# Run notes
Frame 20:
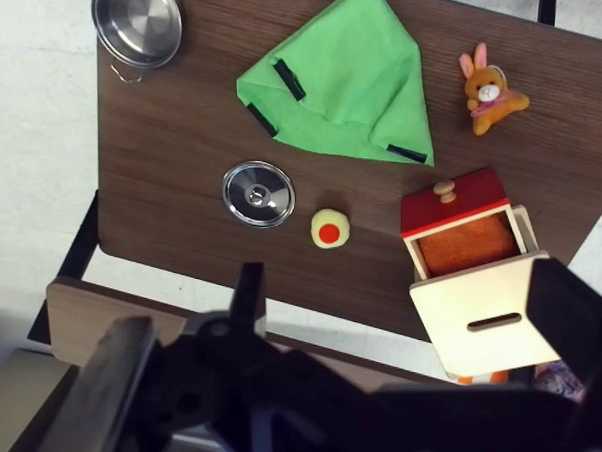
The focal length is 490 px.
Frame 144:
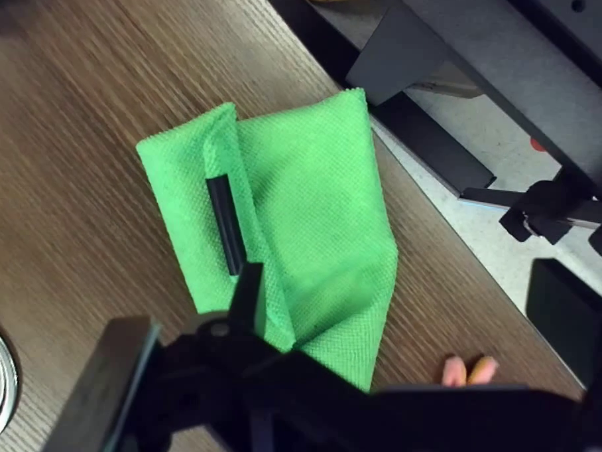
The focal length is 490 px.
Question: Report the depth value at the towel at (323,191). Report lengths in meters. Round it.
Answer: 0.24 m.

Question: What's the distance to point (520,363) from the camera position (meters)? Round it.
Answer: 0.27 m.

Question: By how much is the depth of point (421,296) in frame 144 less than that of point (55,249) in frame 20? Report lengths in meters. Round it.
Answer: 1.57 m.

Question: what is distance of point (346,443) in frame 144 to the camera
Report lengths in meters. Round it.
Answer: 0.07 m.

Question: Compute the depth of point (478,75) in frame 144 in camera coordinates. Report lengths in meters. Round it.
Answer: 0.26 m.

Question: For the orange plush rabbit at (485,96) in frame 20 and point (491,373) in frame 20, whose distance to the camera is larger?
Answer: Point (491,373) in frame 20.

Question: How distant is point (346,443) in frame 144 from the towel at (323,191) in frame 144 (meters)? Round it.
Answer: 0.17 m.

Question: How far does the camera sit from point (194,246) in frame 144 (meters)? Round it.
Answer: 0.25 m.

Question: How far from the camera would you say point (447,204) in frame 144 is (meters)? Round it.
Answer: 1.01 m.

